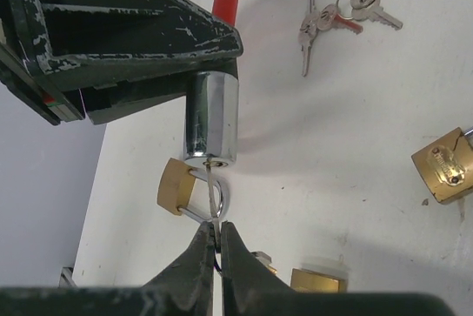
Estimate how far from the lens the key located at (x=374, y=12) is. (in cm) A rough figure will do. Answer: 23 cm
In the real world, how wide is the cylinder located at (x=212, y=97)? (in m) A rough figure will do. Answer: 0.02 m
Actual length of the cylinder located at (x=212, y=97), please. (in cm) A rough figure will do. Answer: 4 cm
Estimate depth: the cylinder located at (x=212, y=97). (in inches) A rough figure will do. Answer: 6 in
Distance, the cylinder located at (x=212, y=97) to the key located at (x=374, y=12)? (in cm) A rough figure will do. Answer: 15 cm
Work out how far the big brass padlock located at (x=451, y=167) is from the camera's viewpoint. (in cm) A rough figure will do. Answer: 16 cm
